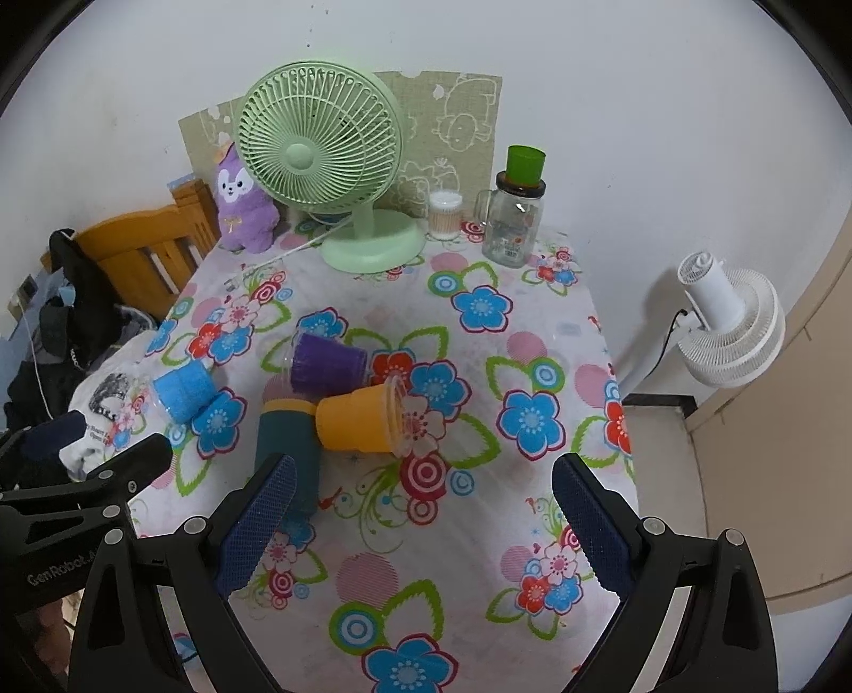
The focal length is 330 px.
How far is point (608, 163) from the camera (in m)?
0.44
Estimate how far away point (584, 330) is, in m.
0.42
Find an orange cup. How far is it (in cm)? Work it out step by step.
Position in the image: (358, 421)
Opposite edges: (357, 389), (362, 453)
Apparent span = √((362 − 357)² + (453 − 389)²) = 64 px
Actual span ≈ 6.0 cm
Distance from the camera = focal length × actual span / apparent span = 330 × 6.0 / 64 = 30.9 cm
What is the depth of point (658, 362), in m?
0.62
